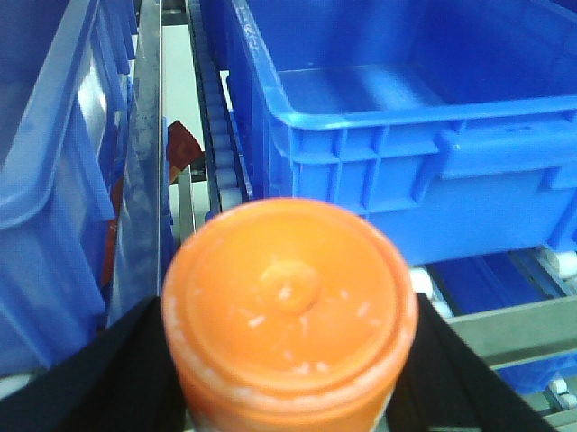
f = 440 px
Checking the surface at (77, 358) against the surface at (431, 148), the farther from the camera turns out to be the surface at (431, 148).
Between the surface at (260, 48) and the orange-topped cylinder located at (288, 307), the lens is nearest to the orange-topped cylinder located at (288, 307).
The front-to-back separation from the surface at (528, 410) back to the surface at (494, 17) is 0.442 m.
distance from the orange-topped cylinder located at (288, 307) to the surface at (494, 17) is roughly 0.540 m
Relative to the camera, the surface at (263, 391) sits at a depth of 0.073 m.
